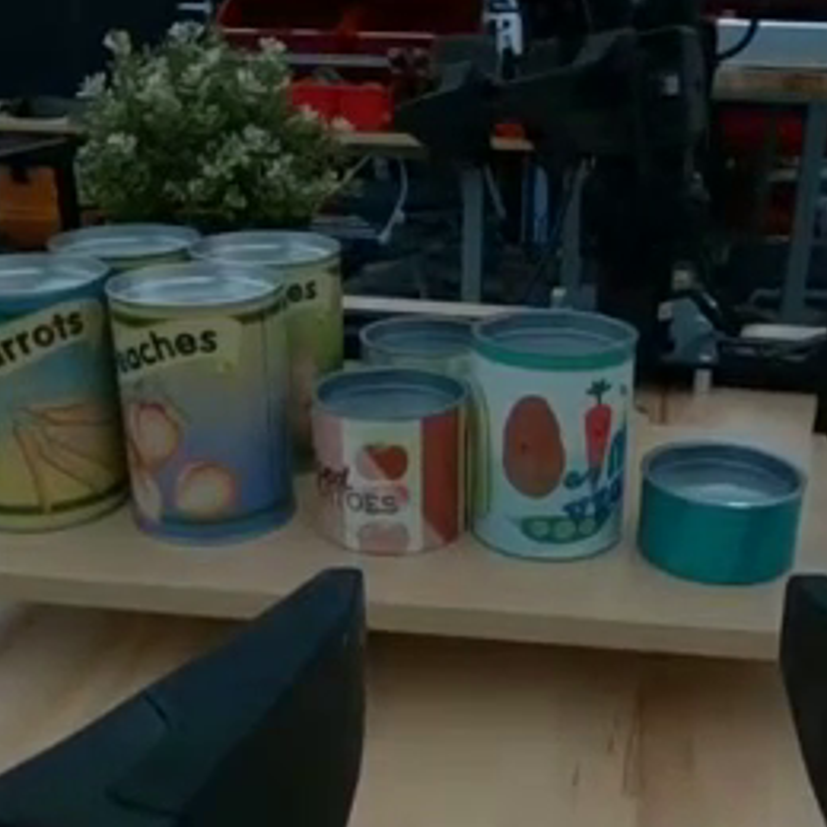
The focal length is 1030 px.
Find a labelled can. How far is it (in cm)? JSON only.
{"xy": [20, 310], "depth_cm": 37.9}
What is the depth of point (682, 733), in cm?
37.7
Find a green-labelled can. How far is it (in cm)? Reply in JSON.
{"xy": [294, 256], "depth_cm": 45.1}
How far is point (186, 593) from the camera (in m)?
0.38
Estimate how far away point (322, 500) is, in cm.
41.3
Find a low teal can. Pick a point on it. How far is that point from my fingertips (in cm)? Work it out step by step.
Where the fingertips would meet: pixel (599, 632), depth ≈ 11.0 cm
Low teal can: pixel (726, 491), depth ≈ 39.8 cm
Ahead = object depth - fingertip depth = 39.8 - 11.0 = 28.8 cm
Right of the fingertips ≈ 7.6 cm
Down from the fingertips ≈ -0.4 cm
Distance = √(ahead² + right² + down²) = √(28.8² + 7.6² + (-0.4)²) = 29.8 cm
